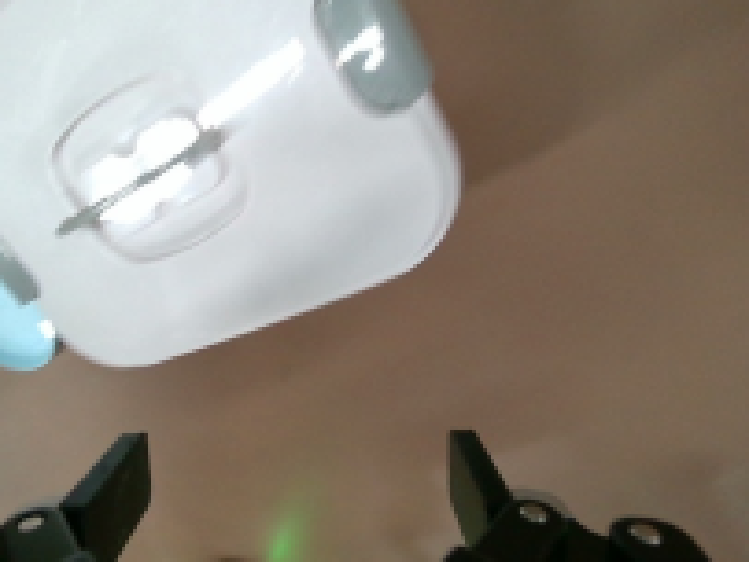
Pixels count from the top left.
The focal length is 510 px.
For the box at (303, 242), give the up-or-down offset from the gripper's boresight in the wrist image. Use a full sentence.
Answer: Measured in the wrist cam image, the box at (303, 242)'s vertical distance from the end effector's aim line is 5.2 cm up.
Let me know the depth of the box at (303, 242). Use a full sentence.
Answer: From the viewpoint of this photo, the box at (303, 242) is 30.0 cm away.
